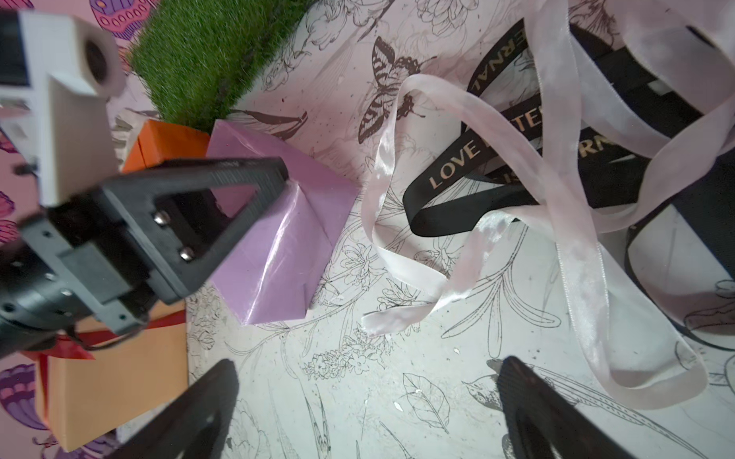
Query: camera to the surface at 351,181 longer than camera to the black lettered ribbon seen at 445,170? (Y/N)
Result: Y
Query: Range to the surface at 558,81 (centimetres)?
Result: About 16.3 centimetres
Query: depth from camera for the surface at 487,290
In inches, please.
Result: About 8.0 inches
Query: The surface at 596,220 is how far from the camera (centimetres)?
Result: About 15.9 centimetres
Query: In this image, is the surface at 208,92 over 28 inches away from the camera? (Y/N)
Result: N
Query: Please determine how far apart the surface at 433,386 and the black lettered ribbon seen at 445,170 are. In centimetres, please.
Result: About 16.3 centimetres
